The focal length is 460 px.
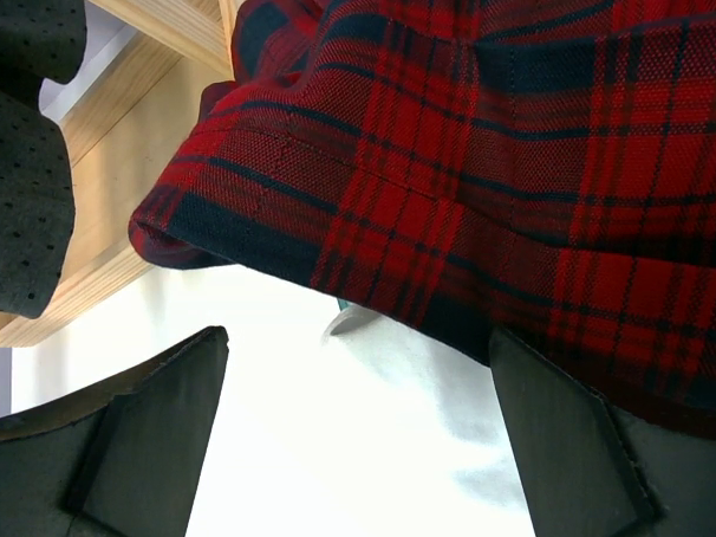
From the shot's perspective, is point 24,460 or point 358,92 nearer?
point 24,460

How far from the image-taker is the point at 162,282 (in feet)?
1.720

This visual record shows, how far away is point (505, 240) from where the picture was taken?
14.8cm

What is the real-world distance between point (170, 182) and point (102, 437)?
9.3 centimetres

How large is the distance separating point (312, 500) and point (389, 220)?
11.88 inches

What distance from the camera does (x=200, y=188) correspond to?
14.4 centimetres

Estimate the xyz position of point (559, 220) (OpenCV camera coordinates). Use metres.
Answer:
(0.061, -0.015, 0.140)

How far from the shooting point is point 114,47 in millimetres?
665

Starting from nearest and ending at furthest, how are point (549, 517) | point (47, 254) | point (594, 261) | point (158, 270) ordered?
point (549, 517) < point (594, 261) < point (47, 254) < point (158, 270)

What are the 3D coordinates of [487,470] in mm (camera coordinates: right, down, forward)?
(59, 91, 206)

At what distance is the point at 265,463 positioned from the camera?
40.0 cm

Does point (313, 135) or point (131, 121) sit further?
point (131, 121)

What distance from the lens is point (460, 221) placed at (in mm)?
147

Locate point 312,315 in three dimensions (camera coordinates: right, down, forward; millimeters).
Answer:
(-38, 39, 390)

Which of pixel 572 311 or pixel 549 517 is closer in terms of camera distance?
pixel 549 517

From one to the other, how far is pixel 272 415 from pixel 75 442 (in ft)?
1.141

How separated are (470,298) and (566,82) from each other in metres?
0.071

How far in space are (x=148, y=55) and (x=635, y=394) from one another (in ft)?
1.966

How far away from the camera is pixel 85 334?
24.11 inches

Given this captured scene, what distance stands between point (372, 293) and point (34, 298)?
1.009 feet

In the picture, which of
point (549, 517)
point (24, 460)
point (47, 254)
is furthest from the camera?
point (47, 254)

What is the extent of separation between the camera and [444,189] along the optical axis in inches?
5.92

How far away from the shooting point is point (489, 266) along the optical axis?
14.8 centimetres
